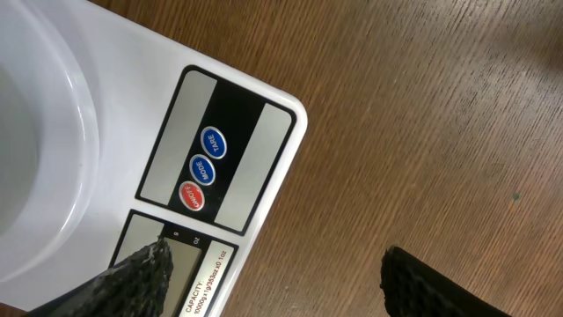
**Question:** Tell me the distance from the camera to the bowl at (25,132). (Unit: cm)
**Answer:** 11.0 cm

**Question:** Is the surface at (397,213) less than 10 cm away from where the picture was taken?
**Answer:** no

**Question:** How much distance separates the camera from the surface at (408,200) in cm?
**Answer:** 16.1 cm

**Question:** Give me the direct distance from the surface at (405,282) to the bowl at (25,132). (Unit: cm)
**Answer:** 14.7 cm

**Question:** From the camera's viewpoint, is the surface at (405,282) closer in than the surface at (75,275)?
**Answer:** yes

